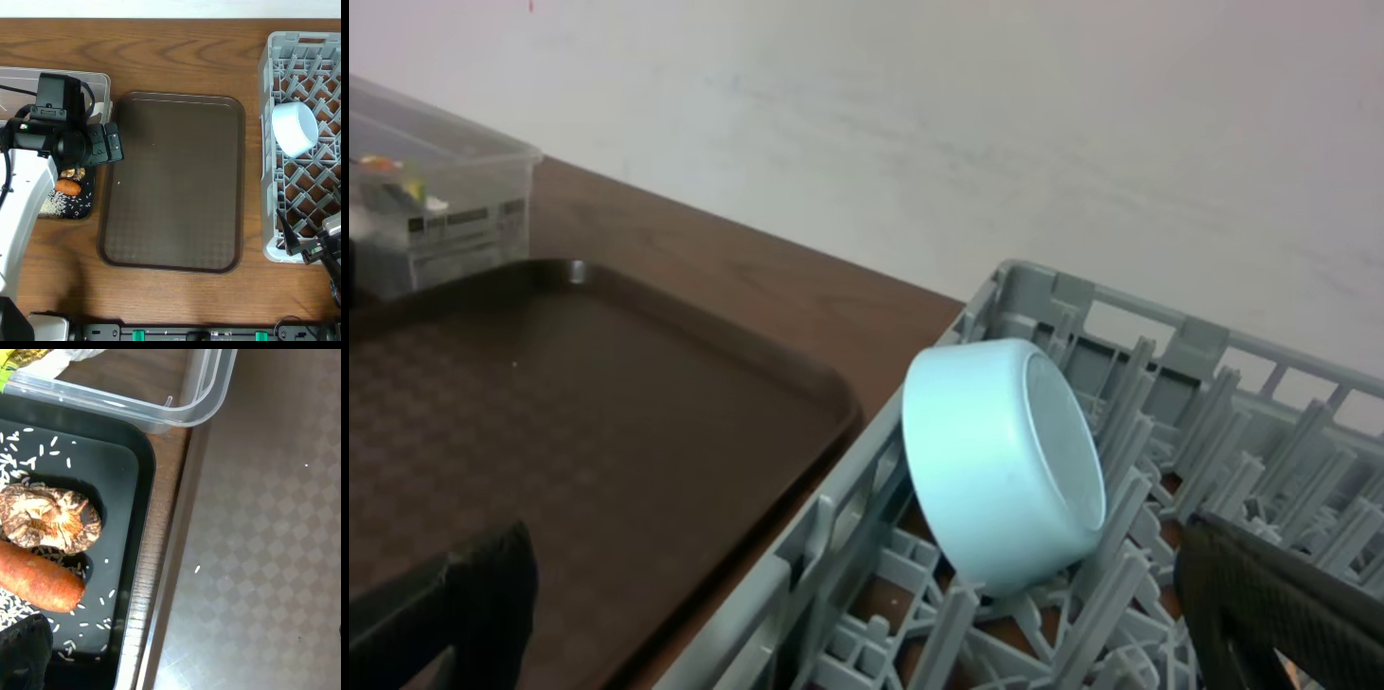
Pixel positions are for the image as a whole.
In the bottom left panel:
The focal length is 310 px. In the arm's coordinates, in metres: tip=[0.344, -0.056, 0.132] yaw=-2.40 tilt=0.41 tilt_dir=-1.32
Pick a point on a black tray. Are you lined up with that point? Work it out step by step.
Black tray: pixel (136, 491)
Where the gripper would land: (159, 548)
Gap right in the image ≈ -0.016 m
Gap up in the image ≈ 0.042 m
Image right, in the arm's axes = (cos(yaw), sin(yaw)) = (cos(-2.40), sin(-2.40)) = (-0.737, -0.675)
Image up, in the arm's axes = (-sin(yaw), cos(yaw)) = (0.675, -0.737)
Move = gap right × image right + gap up × image up = -0.016 × (-0.737, -0.675) + 0.042 × (0.675, -0.737) = (0.040, -0.020) m
Target = tip + move = (0.344, -0.056) + (0.040, -0.020) = (0.384, -0.076) m
Distance to move = √(0.040² + (-0.020)²) = 0.045 m
Lined up (within 0.02 m)? 0.045 ≥ 0.02, so no
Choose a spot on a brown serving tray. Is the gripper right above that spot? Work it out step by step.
Brown serving tray: pixel (328, 519)
Where the gripper would land: (159, 548)
Gap right in the image ≈ 0.138 m
Gap up in the image ≈ 0.020 m
Image right, in the arm's axes = (cos(yaw), sin(yaw)) = (cos(-2.40), sin(-2.40)) = (-0.737, -0.675)
Image up, in the arm's axes = (-sin(yaw), cos(yaw)) = (0.675, -0.737)
Move = gap right × image right + gap up × image up = 0.138 × (-0.737, -0.675) + 0.020 × (0.675, -0.737) = (-0.088, -0.108) m
Target = tip + move = (0.344, -0.056) + (-0.088, -0.108) = (0.256, -0.164) m
Distance to move = √((-0.088)² + (-0.108)²) = 0.139 m
Lined up (within 0.02 m)? 0.139 ≥ 0.02, so no
